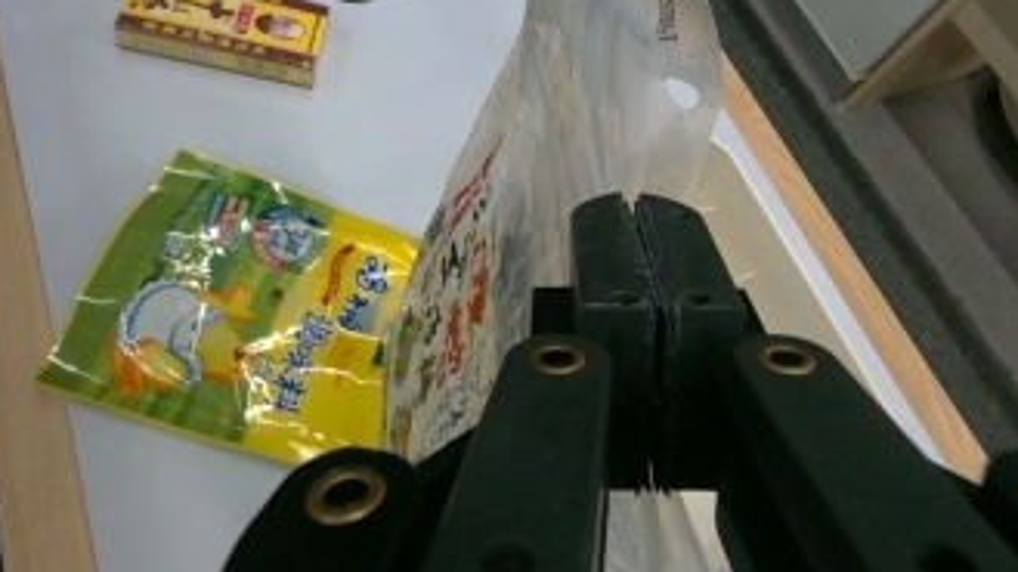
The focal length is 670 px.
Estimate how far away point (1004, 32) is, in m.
1.293
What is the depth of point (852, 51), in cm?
155.6
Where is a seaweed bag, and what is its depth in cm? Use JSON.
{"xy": [236, 304], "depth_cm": 36.2}
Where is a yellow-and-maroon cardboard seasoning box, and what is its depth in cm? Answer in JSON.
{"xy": [196, 17], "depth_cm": 43.8}
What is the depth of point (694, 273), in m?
0.087
